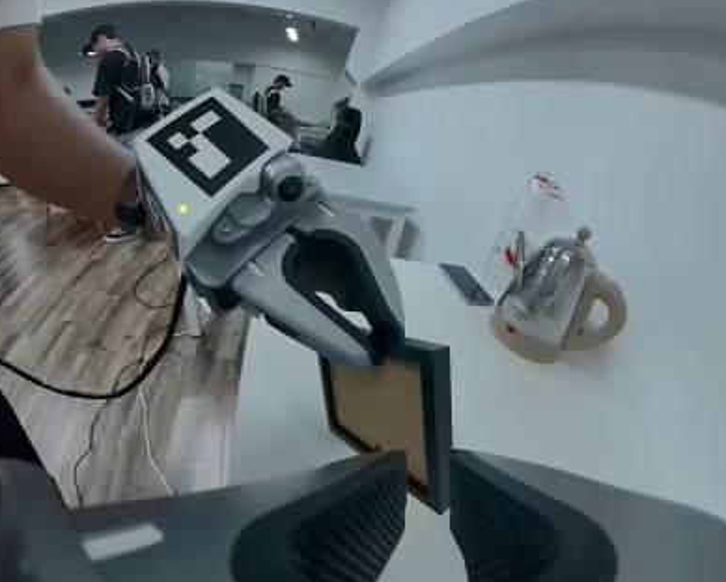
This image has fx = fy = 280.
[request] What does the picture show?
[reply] A gripper worn or held at a person's wrist holds a dark-framed panel over a white table with a kettle, a phone and a clear plastic bottle, while people stand in the room behind.
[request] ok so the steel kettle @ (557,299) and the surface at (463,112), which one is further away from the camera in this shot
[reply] The surface at (463,112).
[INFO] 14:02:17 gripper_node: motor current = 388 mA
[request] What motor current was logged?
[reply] 388 mA
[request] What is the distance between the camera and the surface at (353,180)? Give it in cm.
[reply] 147.4 centimetres.
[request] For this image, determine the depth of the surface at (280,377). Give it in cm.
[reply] 32.5 centimetres.
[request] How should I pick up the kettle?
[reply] By its beige handle, keeping it upright.
